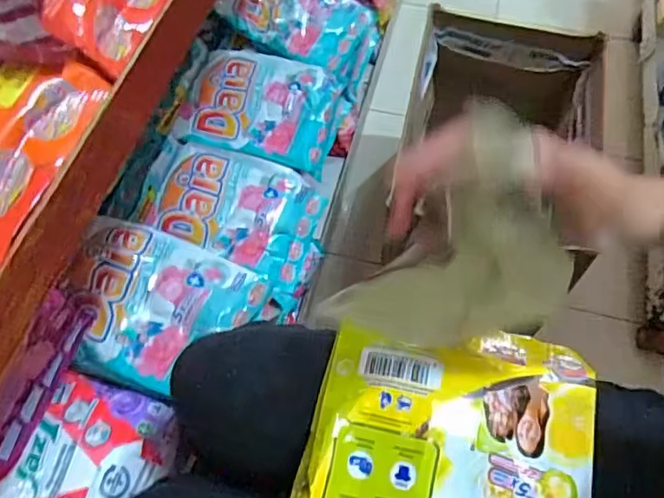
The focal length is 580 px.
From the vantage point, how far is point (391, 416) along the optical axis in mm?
349

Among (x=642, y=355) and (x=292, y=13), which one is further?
(x=642, y=355)

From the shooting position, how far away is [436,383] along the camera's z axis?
35.7 centimetres

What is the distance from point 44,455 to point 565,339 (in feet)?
2.956

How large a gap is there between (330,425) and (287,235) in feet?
1.099

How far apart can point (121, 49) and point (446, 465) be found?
0.289 meters

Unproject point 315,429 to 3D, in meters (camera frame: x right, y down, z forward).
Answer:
(-0.011, 0.113, 0.359)

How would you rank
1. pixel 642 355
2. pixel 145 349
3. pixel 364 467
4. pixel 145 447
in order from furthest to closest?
pixel 642 355 > pixel 145 349 > pixel 145 447 > pixel 364 467

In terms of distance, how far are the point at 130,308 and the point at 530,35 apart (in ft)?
2.717

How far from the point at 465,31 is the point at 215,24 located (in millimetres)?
473

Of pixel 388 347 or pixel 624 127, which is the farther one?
pixel 624 127

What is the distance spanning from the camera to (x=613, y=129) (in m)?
1.560

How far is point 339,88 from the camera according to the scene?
0.740 metres

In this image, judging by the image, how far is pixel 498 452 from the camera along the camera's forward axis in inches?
13.48

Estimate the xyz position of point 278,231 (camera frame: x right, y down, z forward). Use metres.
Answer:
(-0.061, -0.020, 0.656)

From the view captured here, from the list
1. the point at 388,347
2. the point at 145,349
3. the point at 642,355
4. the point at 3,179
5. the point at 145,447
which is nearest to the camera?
the point at 3,179

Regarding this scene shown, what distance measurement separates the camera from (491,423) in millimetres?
349

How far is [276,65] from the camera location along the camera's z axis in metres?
0.750

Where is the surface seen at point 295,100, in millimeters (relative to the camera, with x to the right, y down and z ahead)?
(-46, -185, 717)

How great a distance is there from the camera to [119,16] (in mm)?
300

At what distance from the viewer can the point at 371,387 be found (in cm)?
35.8

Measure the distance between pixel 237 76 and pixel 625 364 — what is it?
2.780ft

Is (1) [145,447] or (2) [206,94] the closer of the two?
(1) [145,447]
